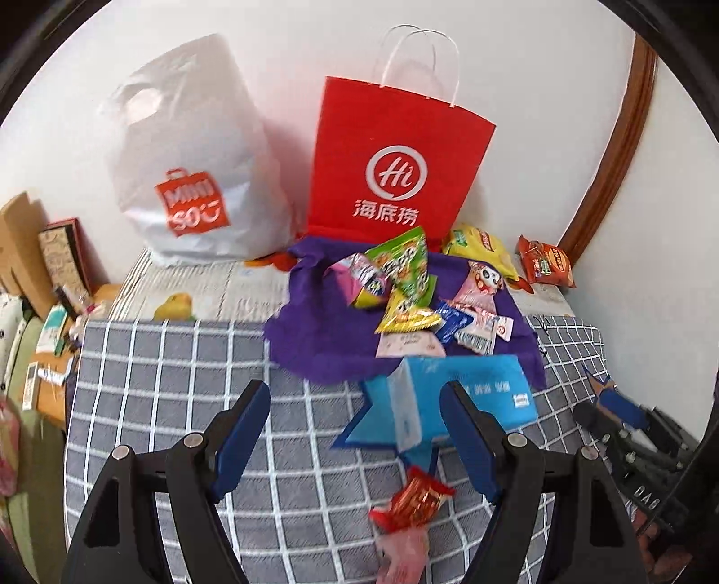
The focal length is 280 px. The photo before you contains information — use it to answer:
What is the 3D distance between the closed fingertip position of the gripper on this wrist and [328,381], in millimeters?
157

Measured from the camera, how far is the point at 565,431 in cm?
29.1

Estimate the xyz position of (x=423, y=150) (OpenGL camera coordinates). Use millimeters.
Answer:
(92, 215, -313)

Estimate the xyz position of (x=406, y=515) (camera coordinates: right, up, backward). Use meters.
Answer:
(0.045, -0.180, -0.194)

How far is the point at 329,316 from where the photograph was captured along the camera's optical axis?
0.342m

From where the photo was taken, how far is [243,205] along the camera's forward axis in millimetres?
306

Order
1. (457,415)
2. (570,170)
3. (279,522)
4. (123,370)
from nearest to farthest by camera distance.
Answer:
(457,415) < (279,522) < (123,370) < (570,170)

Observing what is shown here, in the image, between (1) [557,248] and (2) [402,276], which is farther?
(1) [557,248]

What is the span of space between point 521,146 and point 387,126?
34.6 cm

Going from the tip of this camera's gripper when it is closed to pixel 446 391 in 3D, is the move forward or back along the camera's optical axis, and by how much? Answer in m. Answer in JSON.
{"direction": "back", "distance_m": 0.024}

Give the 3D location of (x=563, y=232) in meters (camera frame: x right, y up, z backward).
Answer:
(0.588, 0.224, -0.592)

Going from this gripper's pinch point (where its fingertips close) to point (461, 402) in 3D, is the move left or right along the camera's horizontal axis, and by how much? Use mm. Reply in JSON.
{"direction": "right", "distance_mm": 40}

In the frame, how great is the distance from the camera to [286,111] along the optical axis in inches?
13.57

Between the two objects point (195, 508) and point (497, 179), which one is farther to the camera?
point (497, 179)

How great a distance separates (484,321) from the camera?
35.4 centimetres

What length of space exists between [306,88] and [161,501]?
1.826 feet

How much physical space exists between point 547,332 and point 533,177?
0.347 metres

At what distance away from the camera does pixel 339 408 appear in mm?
273

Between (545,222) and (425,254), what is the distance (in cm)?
51.6

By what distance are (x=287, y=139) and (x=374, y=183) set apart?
176mm

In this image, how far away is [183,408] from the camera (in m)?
0.232

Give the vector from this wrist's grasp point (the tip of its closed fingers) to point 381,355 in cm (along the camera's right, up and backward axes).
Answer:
(3.0, -1.4, -17.6)

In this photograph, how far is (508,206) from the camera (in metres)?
0.525

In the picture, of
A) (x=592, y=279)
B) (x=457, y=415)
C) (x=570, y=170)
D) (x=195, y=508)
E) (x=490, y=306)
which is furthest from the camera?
(x=592, y=279)

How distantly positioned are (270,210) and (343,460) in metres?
0.318

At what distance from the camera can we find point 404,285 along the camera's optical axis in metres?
0.301
